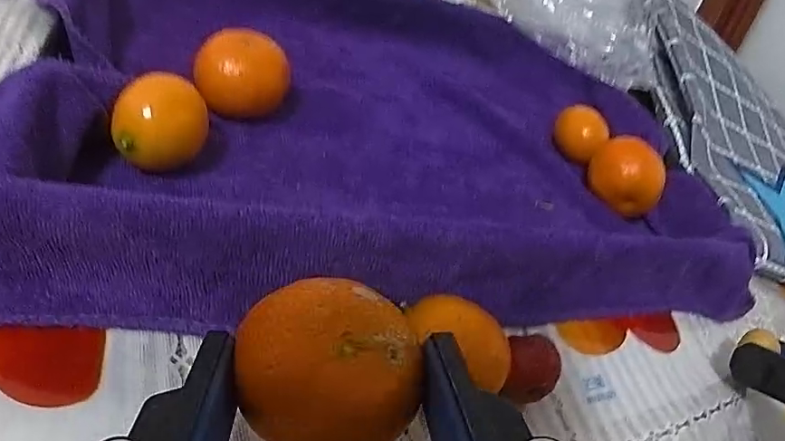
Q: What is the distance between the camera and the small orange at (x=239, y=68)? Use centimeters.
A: 21.5 centimeters
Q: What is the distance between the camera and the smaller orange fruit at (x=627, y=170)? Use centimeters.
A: 25.2 centimeters
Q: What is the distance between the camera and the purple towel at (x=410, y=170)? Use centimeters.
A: 24.2 centimeters
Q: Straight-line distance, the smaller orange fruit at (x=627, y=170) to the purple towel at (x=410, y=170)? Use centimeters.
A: 11.4 centimeters
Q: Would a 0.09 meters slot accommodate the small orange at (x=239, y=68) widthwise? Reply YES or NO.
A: YES
